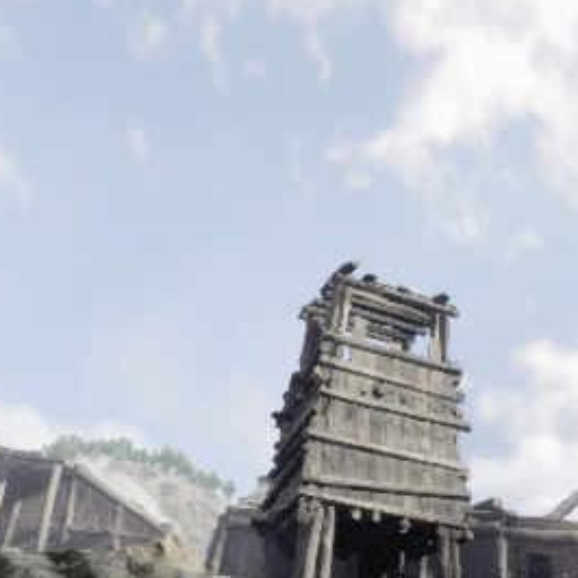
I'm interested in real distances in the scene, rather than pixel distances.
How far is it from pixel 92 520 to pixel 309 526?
2169cm

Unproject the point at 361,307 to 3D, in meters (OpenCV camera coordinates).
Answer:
(1.85, 0.66, 17.71)

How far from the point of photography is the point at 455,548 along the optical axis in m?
13.5

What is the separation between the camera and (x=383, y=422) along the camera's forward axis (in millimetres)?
14778

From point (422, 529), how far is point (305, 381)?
15.0ft

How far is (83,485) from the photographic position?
106ft

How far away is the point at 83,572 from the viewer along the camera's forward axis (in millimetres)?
5350

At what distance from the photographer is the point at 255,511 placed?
23816 mm

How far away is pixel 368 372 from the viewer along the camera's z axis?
15.2 metres

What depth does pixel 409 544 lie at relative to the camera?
14623 millimetres

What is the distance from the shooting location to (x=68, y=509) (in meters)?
31.6

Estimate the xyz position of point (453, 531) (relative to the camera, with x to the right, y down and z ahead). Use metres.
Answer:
(3.43, 5.11, 13.64)

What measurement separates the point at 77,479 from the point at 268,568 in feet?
66.0

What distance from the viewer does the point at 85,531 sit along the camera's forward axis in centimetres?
3094

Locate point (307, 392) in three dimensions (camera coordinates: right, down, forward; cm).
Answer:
(43, 249, 1572)
